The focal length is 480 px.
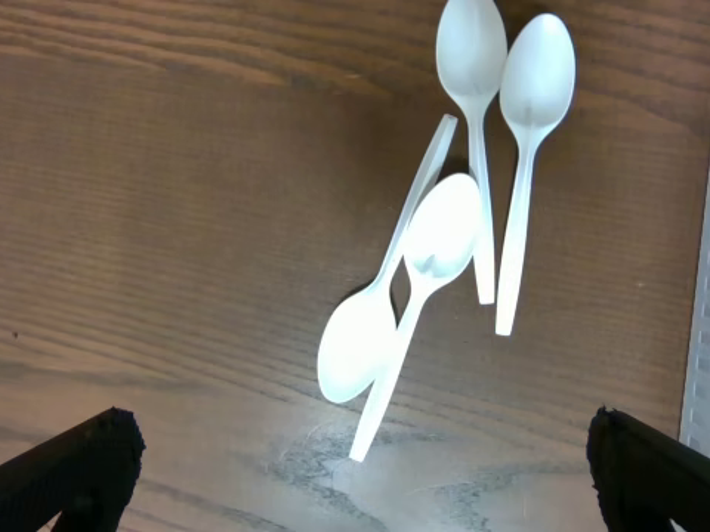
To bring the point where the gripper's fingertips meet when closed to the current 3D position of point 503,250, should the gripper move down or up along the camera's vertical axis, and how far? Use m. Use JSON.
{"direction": "up", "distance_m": 0.042}

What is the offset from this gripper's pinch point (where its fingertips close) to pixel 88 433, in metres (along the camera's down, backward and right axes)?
(-0.005, 0.014, -0.045)

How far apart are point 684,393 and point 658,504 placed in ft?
0.727

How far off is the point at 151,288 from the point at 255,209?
0.258 ft

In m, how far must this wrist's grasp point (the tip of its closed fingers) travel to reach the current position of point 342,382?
0.165

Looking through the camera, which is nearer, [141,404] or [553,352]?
[553,352]

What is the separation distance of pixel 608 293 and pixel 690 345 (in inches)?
1.94

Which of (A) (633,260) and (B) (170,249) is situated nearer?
(A) (633,260)

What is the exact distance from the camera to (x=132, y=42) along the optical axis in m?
0.286

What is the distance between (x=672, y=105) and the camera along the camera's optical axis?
0.823ft

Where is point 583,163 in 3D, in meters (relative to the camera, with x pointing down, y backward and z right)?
(-0.055, -0.256, 0.123)

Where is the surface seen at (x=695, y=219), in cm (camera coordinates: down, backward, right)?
(-2.5, -25.0, 18.0)

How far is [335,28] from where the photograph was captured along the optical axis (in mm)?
272

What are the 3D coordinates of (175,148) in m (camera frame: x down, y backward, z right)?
(-0.069, -0.283, -0.106)

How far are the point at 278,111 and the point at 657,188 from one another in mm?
211

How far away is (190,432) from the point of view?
0.282m

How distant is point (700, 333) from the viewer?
0.243 meters

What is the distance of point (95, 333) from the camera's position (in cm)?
28.9

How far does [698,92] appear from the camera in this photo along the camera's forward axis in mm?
249

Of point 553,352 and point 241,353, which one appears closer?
point 553,352

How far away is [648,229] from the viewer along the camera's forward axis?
0.252m

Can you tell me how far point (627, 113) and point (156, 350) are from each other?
29.6 cm

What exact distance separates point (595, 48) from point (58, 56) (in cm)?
31.2

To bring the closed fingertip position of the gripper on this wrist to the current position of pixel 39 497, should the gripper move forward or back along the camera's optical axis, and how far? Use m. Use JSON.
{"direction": "back", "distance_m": 0.025}

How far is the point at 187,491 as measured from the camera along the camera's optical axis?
0.927 ft
